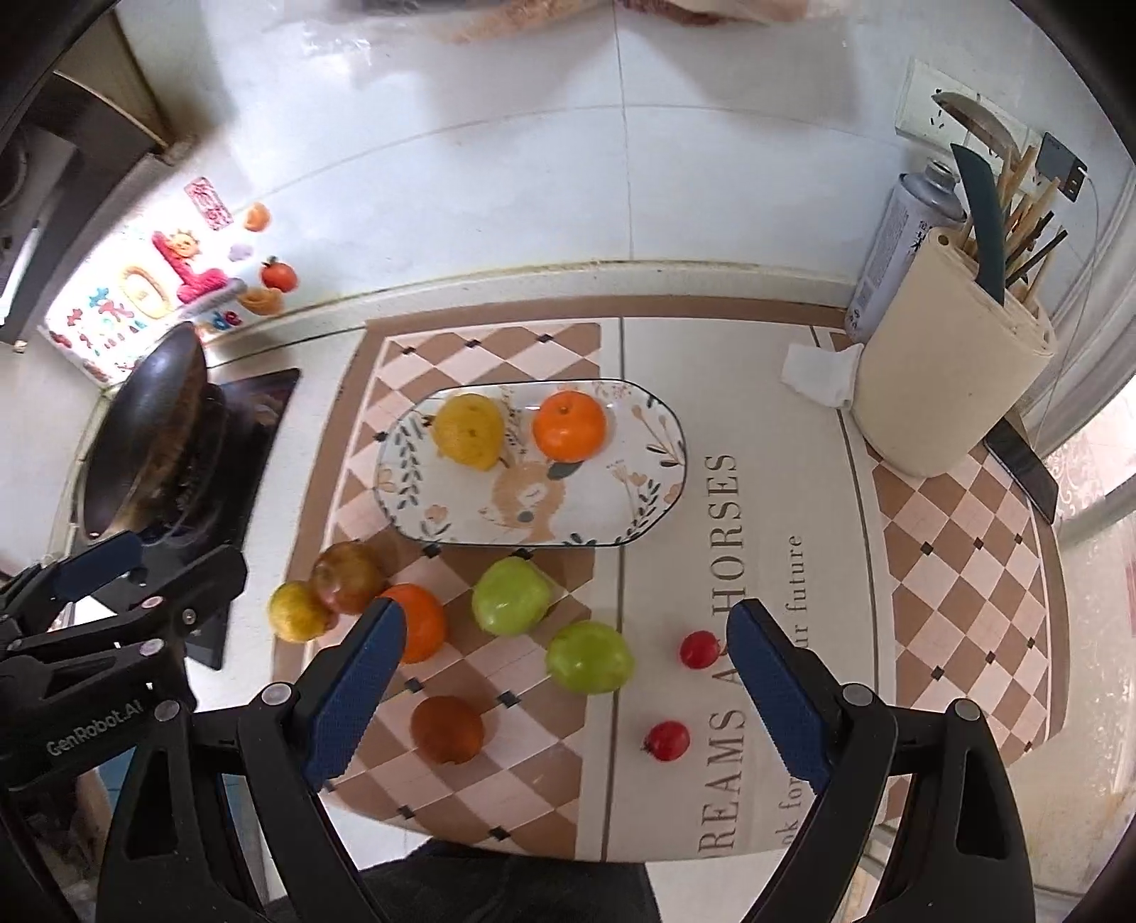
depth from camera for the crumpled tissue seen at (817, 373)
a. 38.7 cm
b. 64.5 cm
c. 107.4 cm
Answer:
a.
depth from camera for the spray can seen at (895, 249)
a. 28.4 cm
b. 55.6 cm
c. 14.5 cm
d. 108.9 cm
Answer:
a.
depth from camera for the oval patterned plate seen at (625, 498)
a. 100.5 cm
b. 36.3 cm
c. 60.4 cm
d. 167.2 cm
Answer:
b.
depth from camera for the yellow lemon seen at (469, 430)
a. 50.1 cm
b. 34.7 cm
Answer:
b.
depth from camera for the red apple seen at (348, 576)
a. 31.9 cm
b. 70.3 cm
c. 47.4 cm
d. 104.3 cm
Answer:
a.
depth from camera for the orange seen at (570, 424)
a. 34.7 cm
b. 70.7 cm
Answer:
a.
